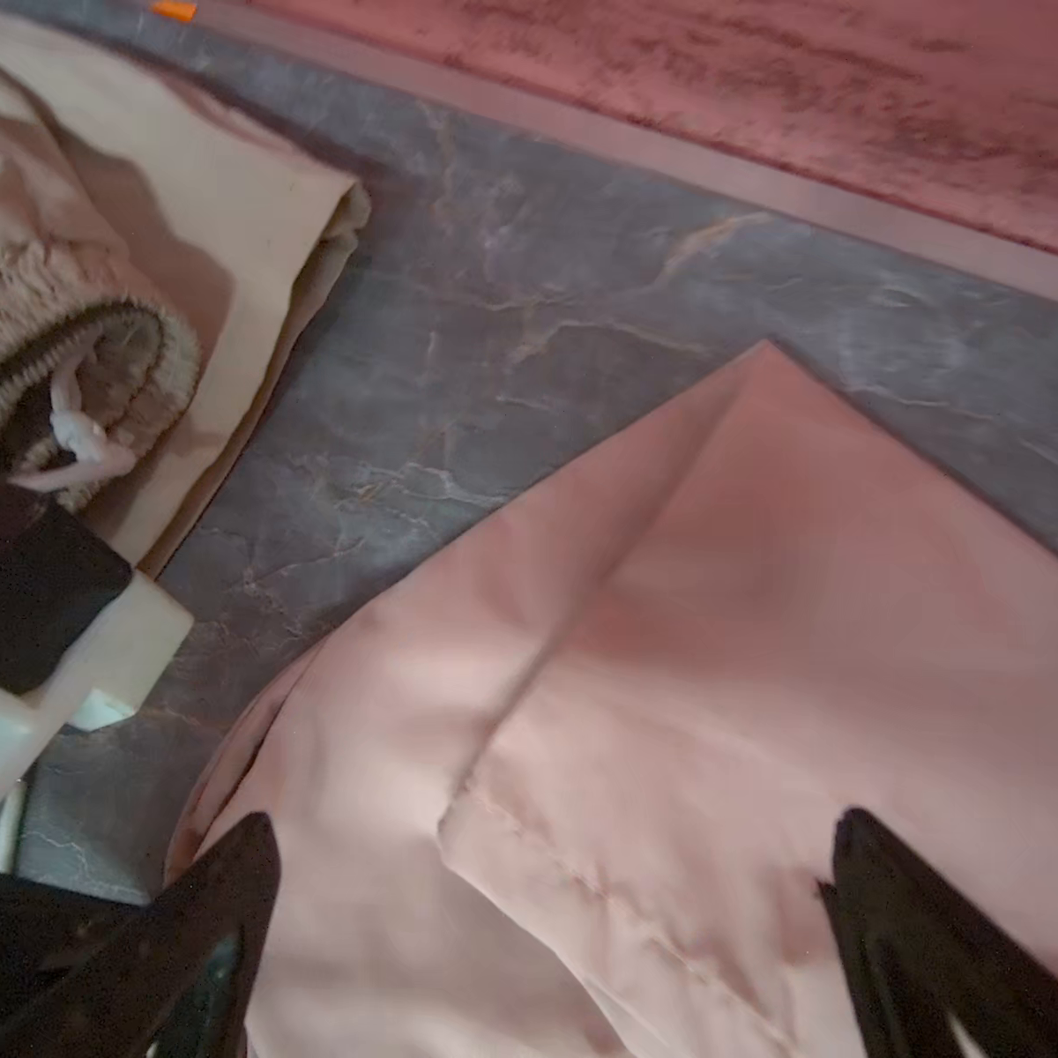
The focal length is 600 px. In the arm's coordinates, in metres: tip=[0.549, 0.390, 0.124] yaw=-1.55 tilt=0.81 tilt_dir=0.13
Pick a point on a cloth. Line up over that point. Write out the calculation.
Cloth: pixel (0, 207)
Where the gripper would land: (575, 798)
Offset right in the picture ~ -0.187 m
Offset up in the picture ~ 0.179 m
Picture right, in the arm's axes = (cos(yaw), sin(yaw)) = (cos(-1.55), sin(-1.55)) = (0.021, -1.000)
Picture up, in the arm's axes = (-sin(yaw), cos(yaw)) = (1.000, 0.021)
Move = offset right * picture right + offset up * picture up = -0.187 * (0.021, -1.000) + 0.179 * (1.000, 0.021) = (0.175, 0.191) m
Target = tip + move = (0.549, 0.390) + (0.175, 0.191) = (0.724, 0.581) m
Distance to move = sqrt(0.175**2 + 0.191**2) = 0.259 m
Lined up before moving (within 0.02 m)? 0.259 >= 0.02, so no
